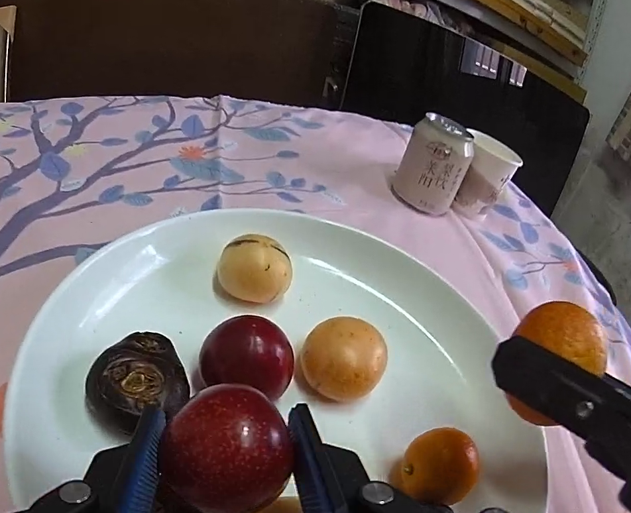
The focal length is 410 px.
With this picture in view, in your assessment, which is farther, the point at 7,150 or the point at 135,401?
the point at 7,150

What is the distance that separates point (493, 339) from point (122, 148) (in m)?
0.335

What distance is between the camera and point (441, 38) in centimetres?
96.6

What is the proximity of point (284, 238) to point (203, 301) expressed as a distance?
0.067m

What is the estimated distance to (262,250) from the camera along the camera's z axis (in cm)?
21.4

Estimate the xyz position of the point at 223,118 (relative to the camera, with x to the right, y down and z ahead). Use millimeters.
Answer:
(-96, -158, 433)

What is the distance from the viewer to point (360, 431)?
7.31 inches

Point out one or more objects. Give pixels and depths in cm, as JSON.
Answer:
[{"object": "tan fruit", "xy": [254, 268], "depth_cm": 21.0}, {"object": "yellow-orange fruit", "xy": [344, 358], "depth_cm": 18.2}, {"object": "white plate", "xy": [112, 304], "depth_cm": 17.7}, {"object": "red plum", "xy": [228, 451], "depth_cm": 8.8}]

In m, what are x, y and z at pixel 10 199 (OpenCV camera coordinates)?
(-0.221, -0.052, 0.241)

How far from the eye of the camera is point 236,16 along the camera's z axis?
0.891 meters

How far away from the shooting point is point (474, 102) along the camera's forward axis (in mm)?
1109

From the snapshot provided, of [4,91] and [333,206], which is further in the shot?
[4,91]

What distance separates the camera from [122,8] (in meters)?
0.782

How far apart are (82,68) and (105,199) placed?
79.8cm

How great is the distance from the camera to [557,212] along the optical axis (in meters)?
1.432

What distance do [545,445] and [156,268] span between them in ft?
0.754

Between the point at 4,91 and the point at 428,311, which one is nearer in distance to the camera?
the point at 428,311

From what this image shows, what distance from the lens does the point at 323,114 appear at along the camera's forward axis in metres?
0.534
